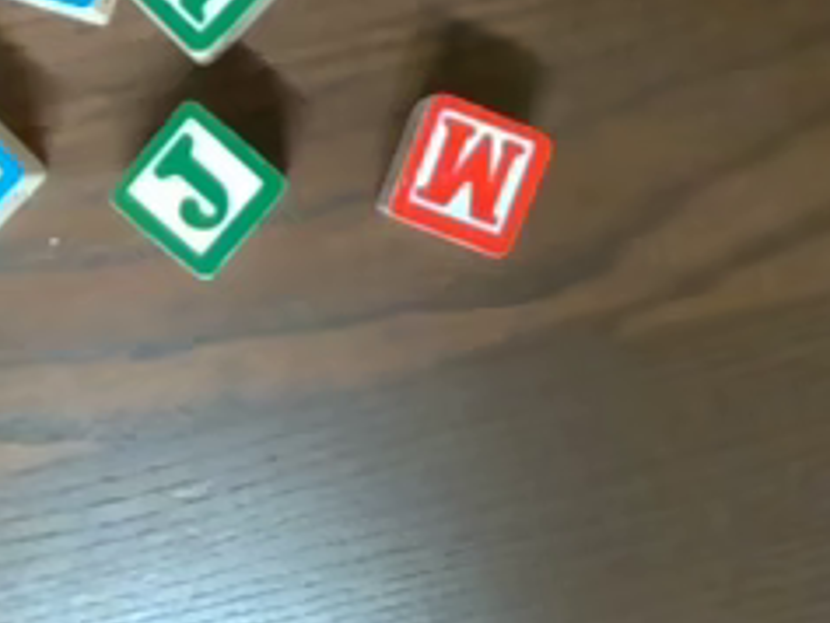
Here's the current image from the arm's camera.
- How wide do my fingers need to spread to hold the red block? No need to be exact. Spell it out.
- Three centimetres.
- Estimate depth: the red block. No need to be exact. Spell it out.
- Twenty-six centimetres.
